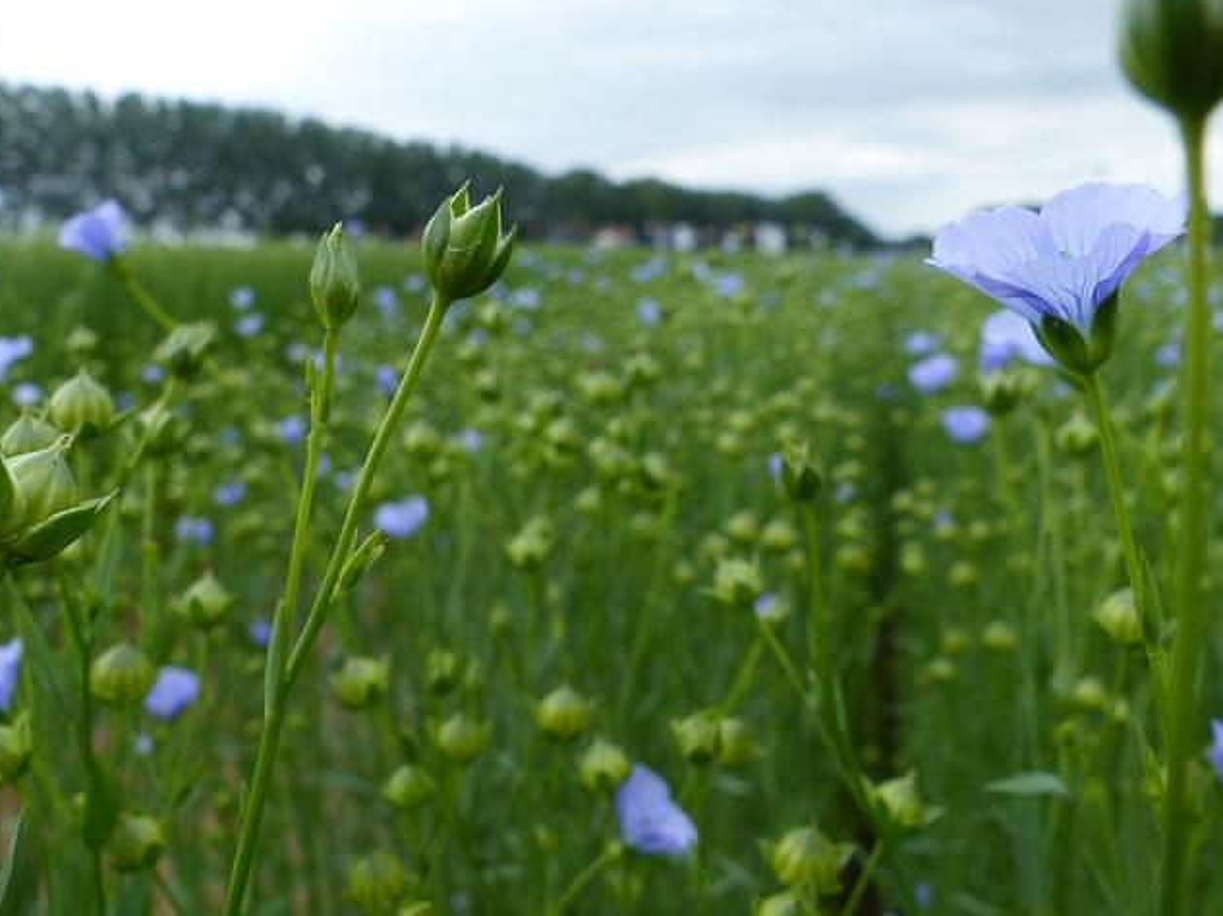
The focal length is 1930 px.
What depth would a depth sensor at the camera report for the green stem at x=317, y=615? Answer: The camera sees the green stem at x=317, y=615 at a depth of 6.9 inches.
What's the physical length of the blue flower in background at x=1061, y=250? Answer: The estimated length of the blue flower in background at x=1061, y=250 is 0.9 inches.
